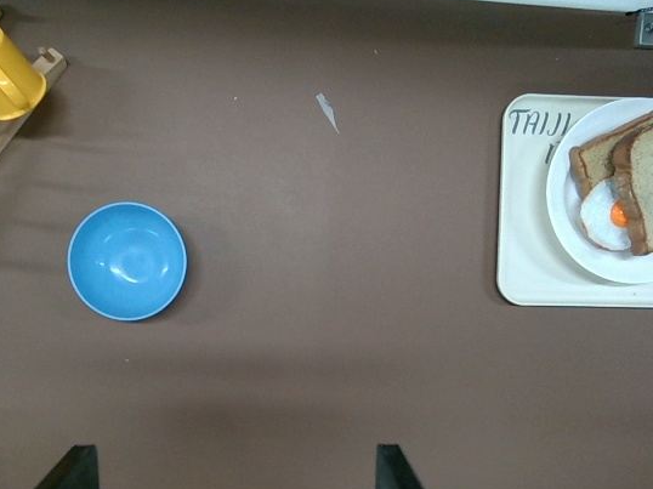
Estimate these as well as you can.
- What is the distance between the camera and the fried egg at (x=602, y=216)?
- Roughly 56.4 cm
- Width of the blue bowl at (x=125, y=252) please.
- Roughly 13.3 cm
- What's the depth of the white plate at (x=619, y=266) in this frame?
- Roughly 59.3 cm
